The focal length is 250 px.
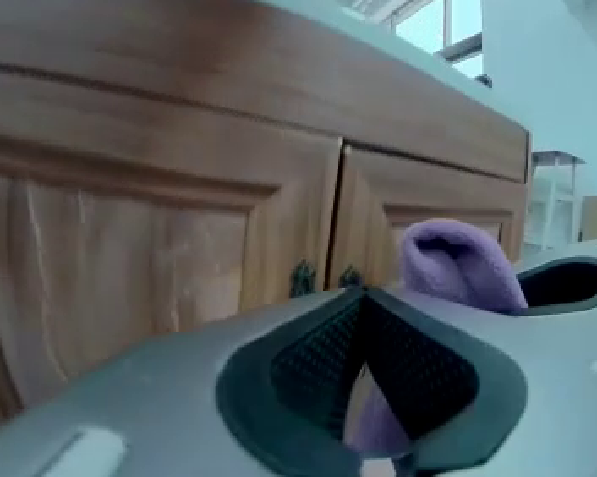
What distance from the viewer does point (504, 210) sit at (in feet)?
0.774

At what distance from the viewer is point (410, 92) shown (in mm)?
164

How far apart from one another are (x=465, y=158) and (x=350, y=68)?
145 millimetres

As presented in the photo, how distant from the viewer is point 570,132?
1361 millimetres

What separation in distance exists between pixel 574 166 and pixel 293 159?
2526 mm

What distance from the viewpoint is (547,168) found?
140.1 cm

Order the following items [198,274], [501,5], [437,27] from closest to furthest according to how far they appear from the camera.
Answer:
1. [198,274]
2. [501,5]
3. [437,27]

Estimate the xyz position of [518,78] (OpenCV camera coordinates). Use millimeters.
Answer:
(2382, -1646, 1737)

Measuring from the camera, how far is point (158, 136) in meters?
0.127

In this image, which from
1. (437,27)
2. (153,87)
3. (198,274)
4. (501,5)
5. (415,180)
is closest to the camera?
(153,87)

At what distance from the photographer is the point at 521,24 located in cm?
147.9

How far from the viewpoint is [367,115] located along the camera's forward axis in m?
0.159

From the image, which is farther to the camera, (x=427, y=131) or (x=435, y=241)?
(x=427, y=131)

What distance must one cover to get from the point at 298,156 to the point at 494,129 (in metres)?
0.230

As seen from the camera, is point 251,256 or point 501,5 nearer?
point 251,256

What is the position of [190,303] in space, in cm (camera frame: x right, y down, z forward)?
(-6.7, 4.2, 16.5)

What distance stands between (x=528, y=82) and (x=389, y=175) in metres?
3.137

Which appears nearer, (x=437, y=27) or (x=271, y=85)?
(x=271, y=85)

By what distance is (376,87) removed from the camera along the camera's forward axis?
155 mm

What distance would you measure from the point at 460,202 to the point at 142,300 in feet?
0.851

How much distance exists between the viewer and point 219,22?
0.375 feet

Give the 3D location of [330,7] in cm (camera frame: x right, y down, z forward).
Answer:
(1.4, -15.5, 12.8)
